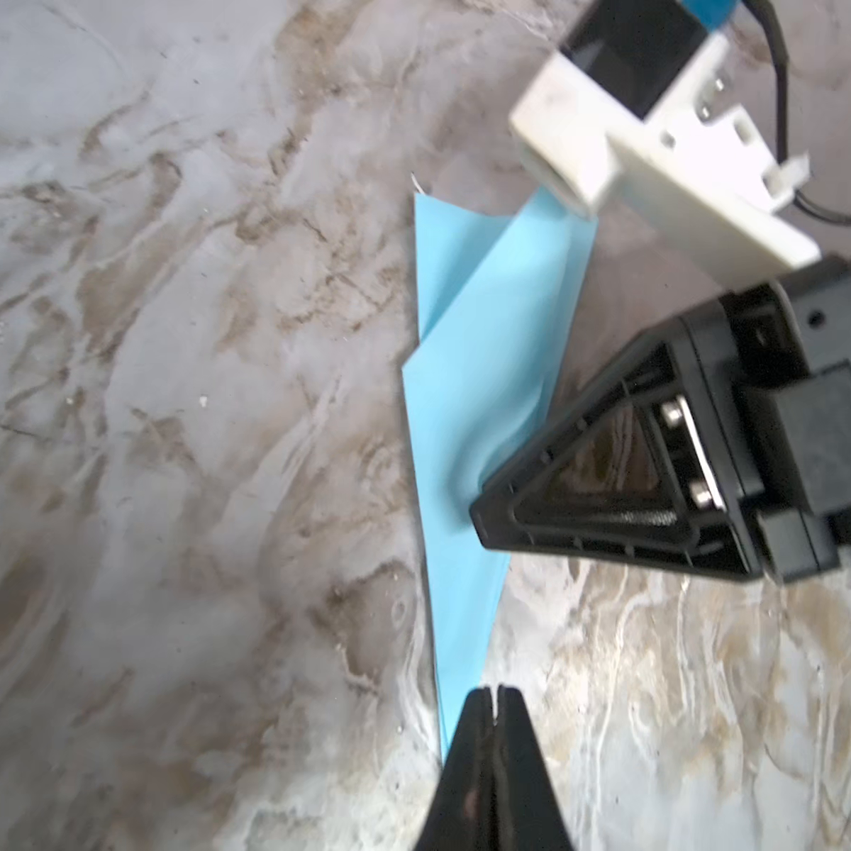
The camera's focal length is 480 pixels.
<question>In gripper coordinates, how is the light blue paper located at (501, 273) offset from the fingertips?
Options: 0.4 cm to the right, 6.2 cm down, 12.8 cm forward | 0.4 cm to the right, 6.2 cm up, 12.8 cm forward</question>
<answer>0.4 cm to the right, 6.2 cm up, 12.8 cm forward</answer>
